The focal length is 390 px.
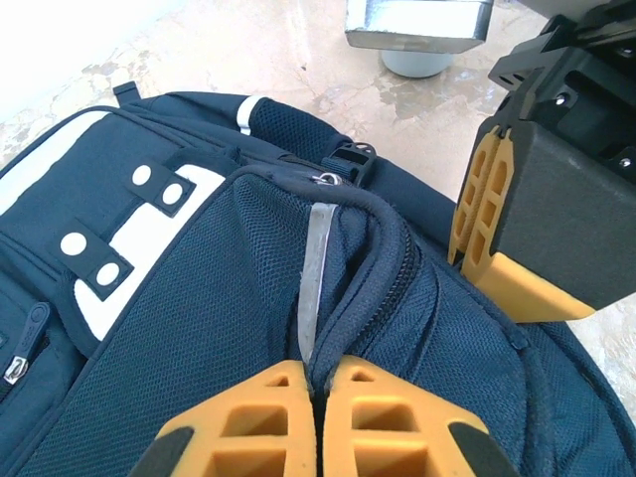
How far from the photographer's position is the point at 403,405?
7.0cm

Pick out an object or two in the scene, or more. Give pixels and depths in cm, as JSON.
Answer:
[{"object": "grey strip", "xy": [312, 268], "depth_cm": 10.8}]

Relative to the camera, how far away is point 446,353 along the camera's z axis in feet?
0.344

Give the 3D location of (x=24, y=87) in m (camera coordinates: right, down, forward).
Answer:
(-0.336, -0.174, 0.446)

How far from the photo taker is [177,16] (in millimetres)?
528

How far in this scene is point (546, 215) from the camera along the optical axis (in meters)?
0.105

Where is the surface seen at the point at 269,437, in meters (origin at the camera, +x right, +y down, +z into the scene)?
(-0.007, 0.031, 0.060)

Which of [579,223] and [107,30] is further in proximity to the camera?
[107,30]

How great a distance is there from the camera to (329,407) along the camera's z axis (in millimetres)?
68

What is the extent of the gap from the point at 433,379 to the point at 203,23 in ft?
1.801

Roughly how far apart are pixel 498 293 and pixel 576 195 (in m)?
0.035

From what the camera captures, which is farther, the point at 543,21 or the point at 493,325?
the point at 543,21

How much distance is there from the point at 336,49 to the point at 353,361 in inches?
17.04

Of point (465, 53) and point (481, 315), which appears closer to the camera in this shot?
point (481, 315)

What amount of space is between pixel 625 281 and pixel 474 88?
12.89 inches

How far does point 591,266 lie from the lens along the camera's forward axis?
0.107m

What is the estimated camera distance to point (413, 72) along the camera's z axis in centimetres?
39.3

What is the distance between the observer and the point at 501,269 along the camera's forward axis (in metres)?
0.111
